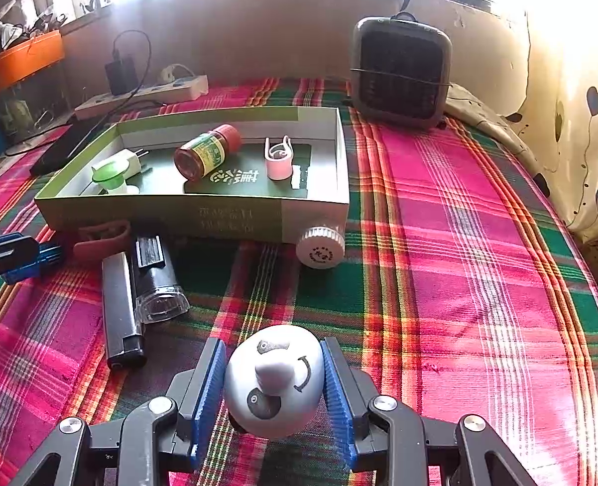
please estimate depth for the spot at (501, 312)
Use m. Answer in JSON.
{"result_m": 0.155}
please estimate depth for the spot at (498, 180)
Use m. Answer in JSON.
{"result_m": 0.271}
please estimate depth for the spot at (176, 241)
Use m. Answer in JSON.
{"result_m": 0.193}
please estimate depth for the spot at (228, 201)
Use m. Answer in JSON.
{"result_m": 0.172}
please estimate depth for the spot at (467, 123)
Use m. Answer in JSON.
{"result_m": 0.387}
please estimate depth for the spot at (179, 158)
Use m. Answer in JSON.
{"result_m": 0.229}
